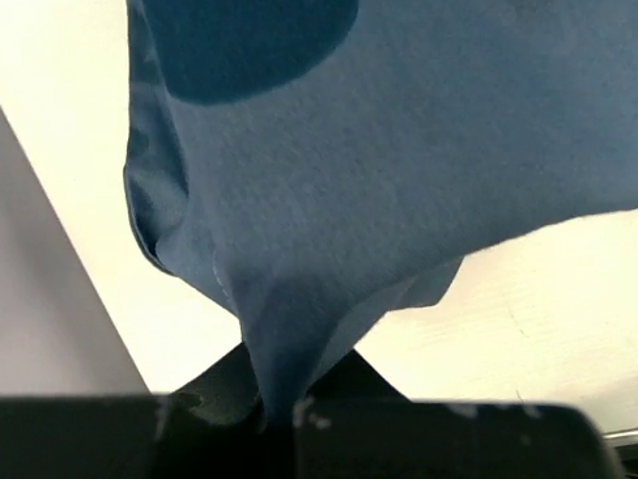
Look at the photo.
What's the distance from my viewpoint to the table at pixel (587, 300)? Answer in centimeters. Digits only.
26.3
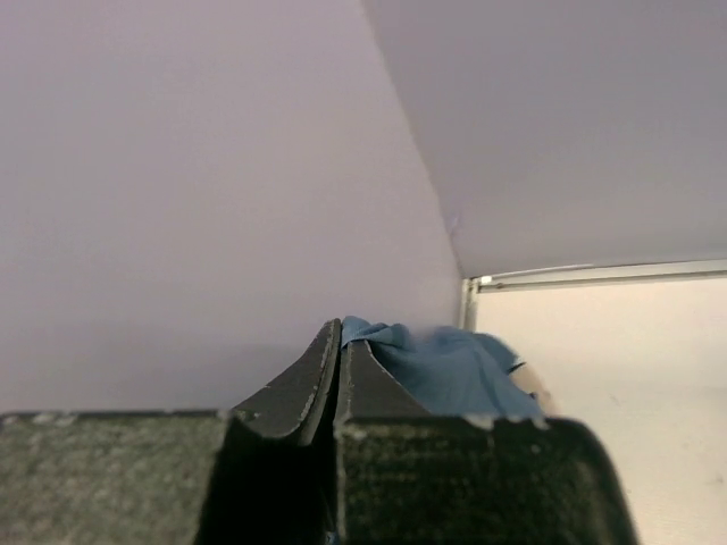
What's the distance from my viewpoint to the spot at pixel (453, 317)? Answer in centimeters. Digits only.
72.3
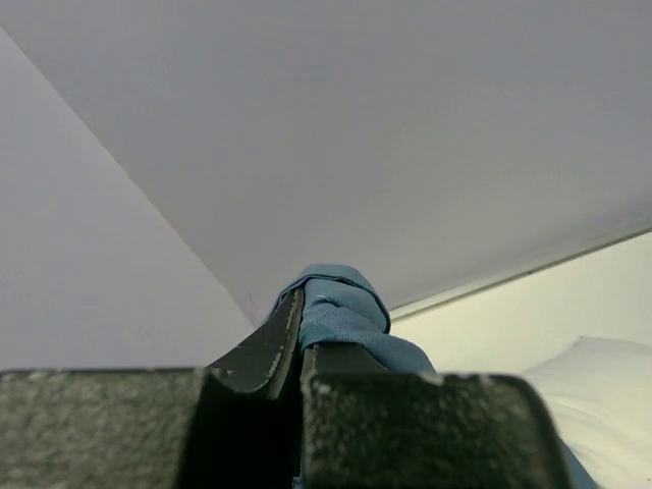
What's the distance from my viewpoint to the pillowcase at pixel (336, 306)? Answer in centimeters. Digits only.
12.2
